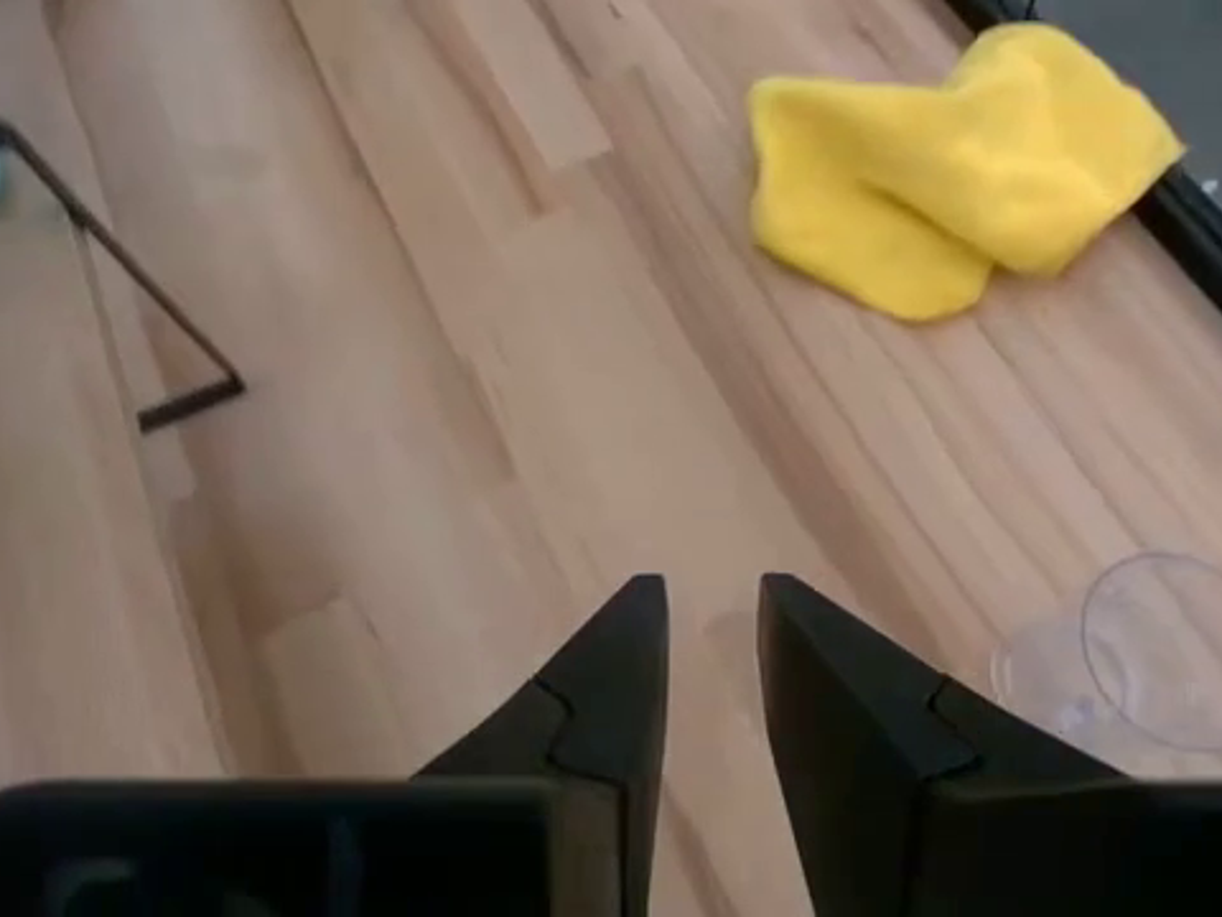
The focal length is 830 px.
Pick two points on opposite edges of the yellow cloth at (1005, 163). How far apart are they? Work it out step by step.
Real size ≈ 24.4 cm
Opposite edges: (749, 222), (1169, 127)
Apparent size = √((1169 - 749)² + (222 - 127)²) = 431 px
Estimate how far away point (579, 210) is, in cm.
46.6
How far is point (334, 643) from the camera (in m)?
0.367
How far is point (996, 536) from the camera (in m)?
0.398
